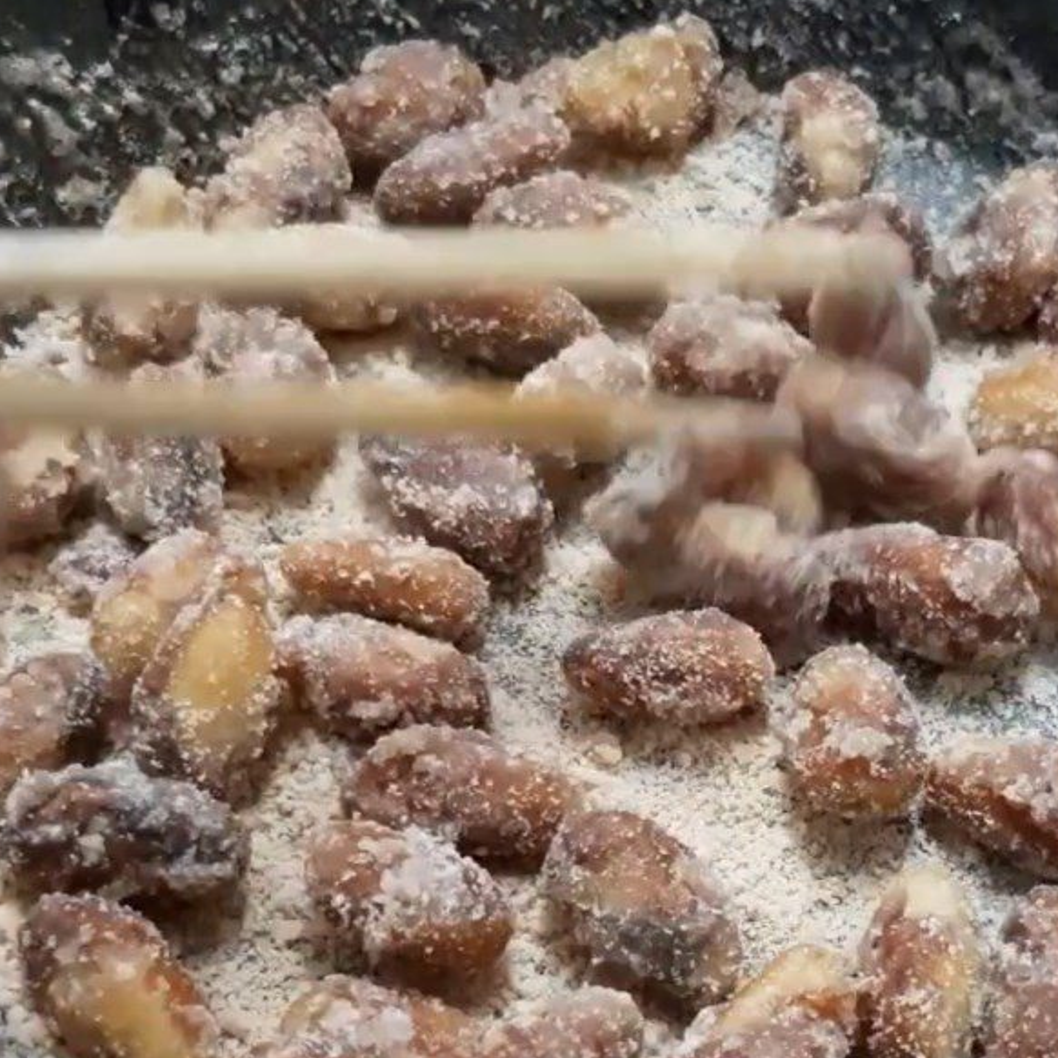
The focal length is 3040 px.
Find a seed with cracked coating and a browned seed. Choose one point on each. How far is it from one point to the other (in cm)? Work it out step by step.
Seed with cracked coating: at (1057, 1013), depth ≈ 31.7 cm
Browned seed: at (211, 684), depth ≈ 33.7 cm
Gap across the image ≈ 9.7 cm
Depth gap = 33.7 - 31.7 = 2.0 cm
Straight-line distance = √(gap across the image² + depth gap²) = √(9.7² + 2.0²) = 9.9 cm
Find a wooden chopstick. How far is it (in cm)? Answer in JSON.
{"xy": [402, 262], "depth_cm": 30.0}
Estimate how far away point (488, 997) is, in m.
0.33
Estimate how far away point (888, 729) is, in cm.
34.2
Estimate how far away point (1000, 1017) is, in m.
0.32
